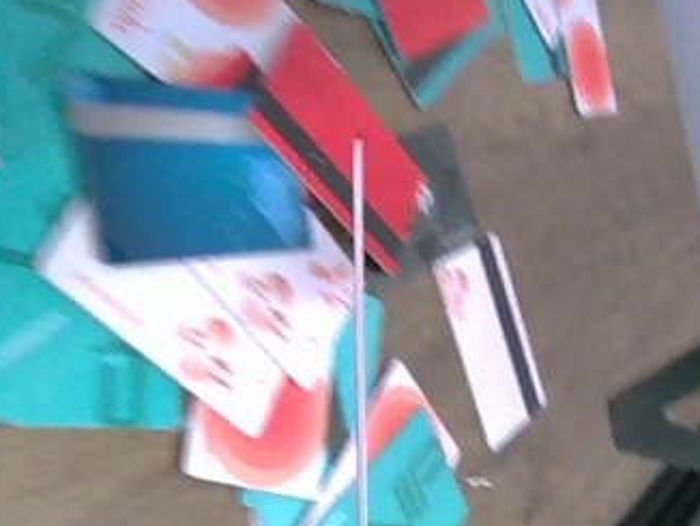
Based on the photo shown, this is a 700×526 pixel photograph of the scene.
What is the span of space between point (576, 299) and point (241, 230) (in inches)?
9.08

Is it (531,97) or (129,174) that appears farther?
(531,97)

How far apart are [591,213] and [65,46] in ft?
1.029

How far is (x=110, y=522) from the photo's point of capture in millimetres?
224

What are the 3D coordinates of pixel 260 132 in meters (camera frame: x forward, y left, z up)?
(0.285, 0.030, 0.043)

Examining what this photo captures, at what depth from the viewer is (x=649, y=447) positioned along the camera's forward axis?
21.2cm

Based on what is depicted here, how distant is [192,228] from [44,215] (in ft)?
0.150

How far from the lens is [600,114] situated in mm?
498

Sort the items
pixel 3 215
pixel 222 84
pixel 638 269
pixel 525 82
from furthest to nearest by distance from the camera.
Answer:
pixel 638 269 → pixel 525 82 → pixel 222 84 → pixel 3 215

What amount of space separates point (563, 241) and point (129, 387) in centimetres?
27.2

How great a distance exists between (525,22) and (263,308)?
25.3 centimetres

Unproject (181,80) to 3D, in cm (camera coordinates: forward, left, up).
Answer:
(26.8, 5.2, 5.6)

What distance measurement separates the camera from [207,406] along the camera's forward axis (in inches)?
9.83

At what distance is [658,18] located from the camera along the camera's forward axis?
0.589 meters

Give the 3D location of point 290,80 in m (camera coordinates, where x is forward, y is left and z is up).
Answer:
(0.302, 0.021, 0.063)

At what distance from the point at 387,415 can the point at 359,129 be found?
10.9 cm

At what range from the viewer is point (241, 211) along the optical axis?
0.894 feet

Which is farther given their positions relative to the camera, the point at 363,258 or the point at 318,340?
the point at 363,258

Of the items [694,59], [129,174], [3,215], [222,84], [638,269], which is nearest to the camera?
[3,215]

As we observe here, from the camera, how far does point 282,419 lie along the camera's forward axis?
27.0cm

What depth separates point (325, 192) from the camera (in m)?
0.304

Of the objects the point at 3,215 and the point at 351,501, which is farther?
the point at 351,501

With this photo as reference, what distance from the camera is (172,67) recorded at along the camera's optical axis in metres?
0.266
